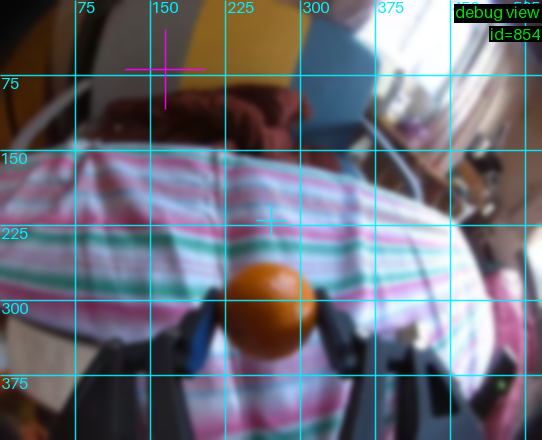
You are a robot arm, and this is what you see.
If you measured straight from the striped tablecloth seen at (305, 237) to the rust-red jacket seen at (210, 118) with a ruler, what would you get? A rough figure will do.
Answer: The straight-line distance between the striped tablecloth seen at (305, 237) and the rust-red jacket seen at (210, 118) is 32 cm.
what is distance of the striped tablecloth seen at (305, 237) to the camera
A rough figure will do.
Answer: The camera is separated from the striped tablecloth seen at (305, 237) by 23 cm.
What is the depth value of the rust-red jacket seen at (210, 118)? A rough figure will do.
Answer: The rust-red jacket seen at (210, 118) sits 36 cm from the camera.
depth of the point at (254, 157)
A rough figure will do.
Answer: The z-distance from the camera to the point at (254, 157) is 39 cm.
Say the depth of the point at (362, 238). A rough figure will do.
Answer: Looking through the camera, the point at (362, 238) is about 25 cm away.
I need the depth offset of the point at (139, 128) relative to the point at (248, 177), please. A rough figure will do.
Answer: Behind the point at (248, 177), at a greater camera distance, sits the point at (139, 128), by 11 cm.
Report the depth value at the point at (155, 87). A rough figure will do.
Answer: The distance between the camera and the point at (155, 87) comes out to 50 cm.
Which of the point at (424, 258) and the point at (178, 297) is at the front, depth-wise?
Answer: Of the point at (178, 297) and the point at (424, 258), the one nearer the lens is the point at (178, 297).
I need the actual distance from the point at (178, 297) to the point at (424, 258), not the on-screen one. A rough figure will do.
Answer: Straight-line distance, the point at (178, 297) to the point at (424, 258): 41 cm.
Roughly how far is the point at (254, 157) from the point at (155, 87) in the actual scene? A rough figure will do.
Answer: The distance of the point at (254, 157) from the point at (155, 87) is about 52 cm.
